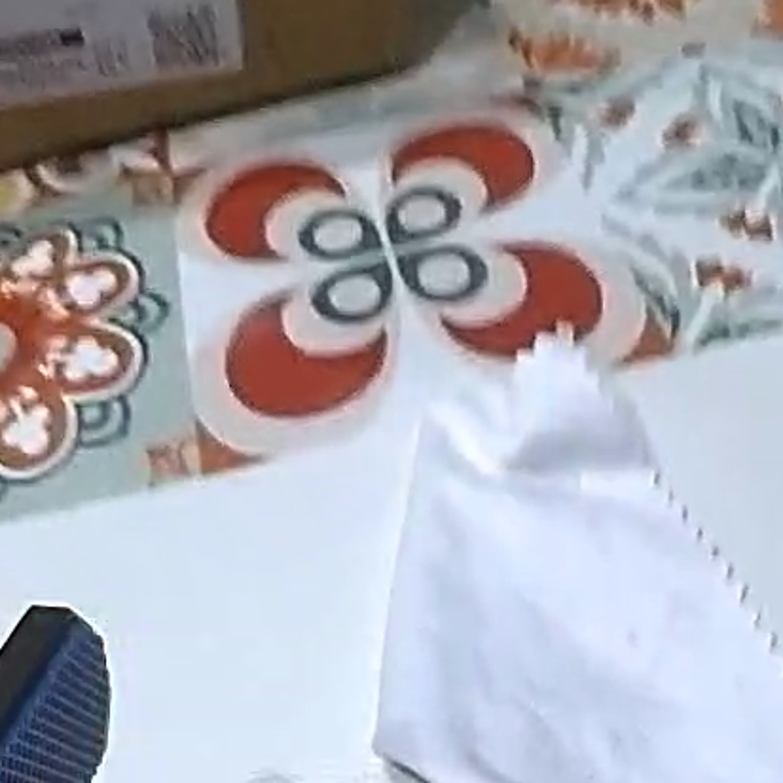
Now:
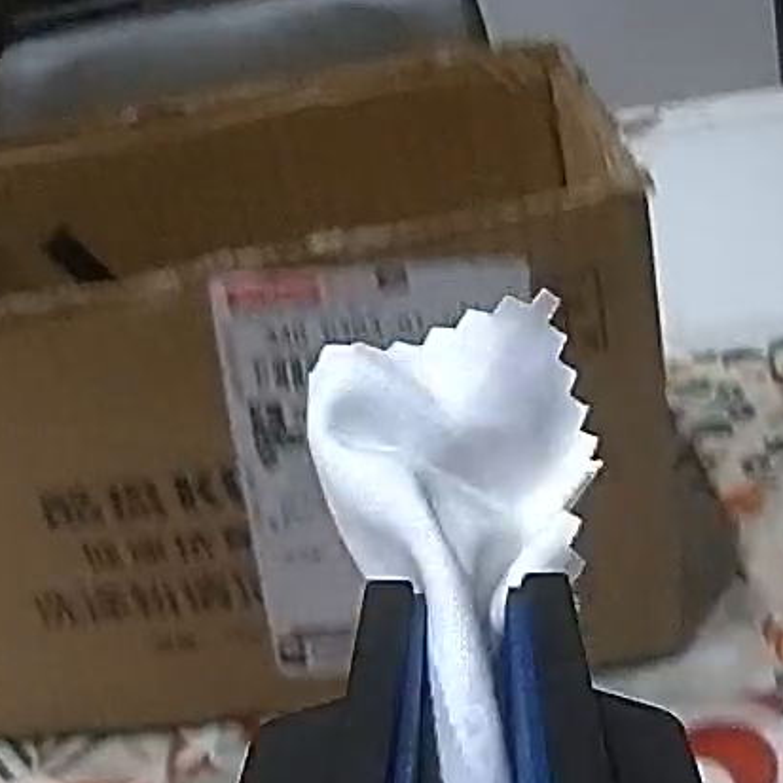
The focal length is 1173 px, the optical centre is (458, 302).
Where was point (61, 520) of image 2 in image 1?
out of view
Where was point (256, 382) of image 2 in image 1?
out of view
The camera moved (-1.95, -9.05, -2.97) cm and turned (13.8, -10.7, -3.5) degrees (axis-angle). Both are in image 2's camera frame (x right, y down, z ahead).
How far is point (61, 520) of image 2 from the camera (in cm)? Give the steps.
Same point in image 1: out of view, so can't triangulate
Estimated depth ≈ 29.1 cm
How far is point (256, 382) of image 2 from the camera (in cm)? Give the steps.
Same point in image 1: out of view, so can't triangulate
Estimated depth ≈ 27.5 cm
